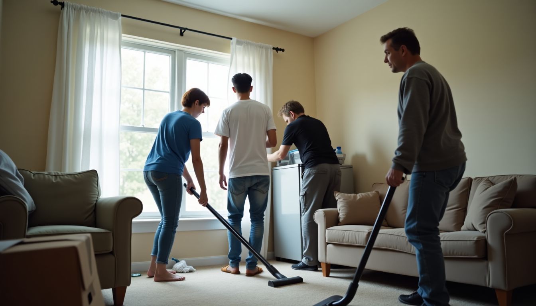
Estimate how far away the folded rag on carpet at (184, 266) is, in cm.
337.0
